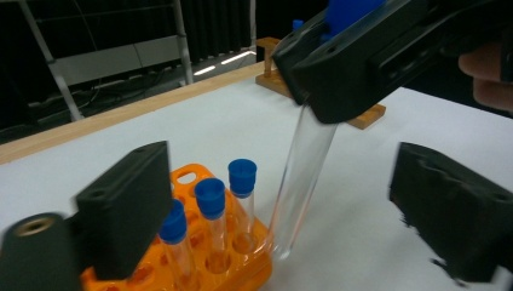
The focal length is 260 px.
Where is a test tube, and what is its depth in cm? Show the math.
Pixel: (173, 229)
Endpoints: (164, 249), (189, 243)
Size in the image = √((189 - 164)² + (249 - 243)²) = 26 px
True size ≈ 1.3 cm
Distance from the camera = focal length · true size / size in the image = 260 · 1.3 / 26 = 13.0 cm
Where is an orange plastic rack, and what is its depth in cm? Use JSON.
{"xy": [246, 275], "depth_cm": 17.9}
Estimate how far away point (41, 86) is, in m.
1.756
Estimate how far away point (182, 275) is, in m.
0.154
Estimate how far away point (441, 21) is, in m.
0.073
